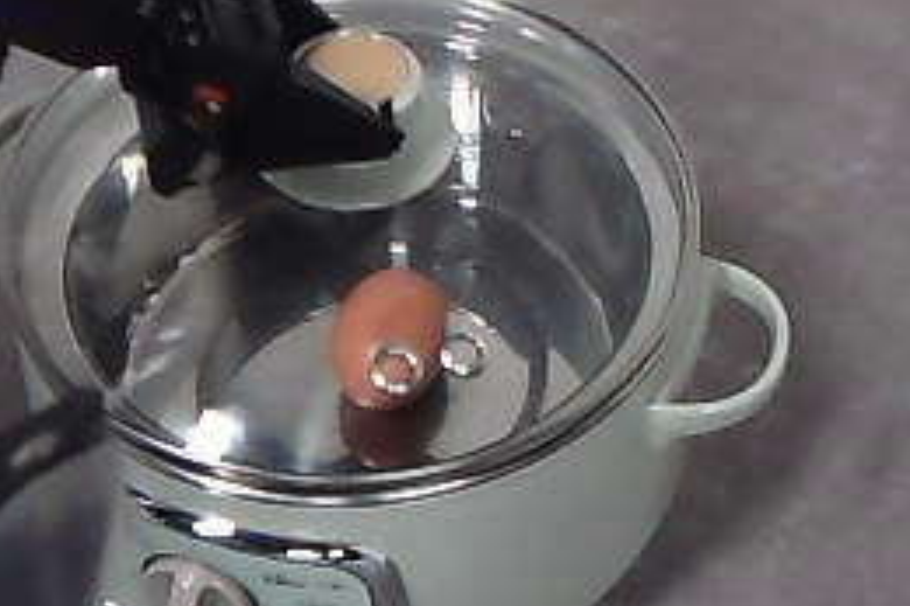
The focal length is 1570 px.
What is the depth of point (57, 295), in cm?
53.3
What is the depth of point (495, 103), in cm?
61.3
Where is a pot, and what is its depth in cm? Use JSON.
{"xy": [460, 586], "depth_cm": 50.4}
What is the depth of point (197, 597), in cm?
48.4
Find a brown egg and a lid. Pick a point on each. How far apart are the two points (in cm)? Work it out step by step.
Brown egg: at (393, 331), depth ~ 56.6 cm
Lid: at (565, 201), depth ~ 61.6 cm
Difference in the image plane ~ 7.6 cm
Depth difference = 61.6 - 56.6 = 5.0 cm
Total distance = sqrt(difference in the image plane**2 + depth difference**2) = sqrt(7.6**2 + 5.0**2) = 9.1 cm
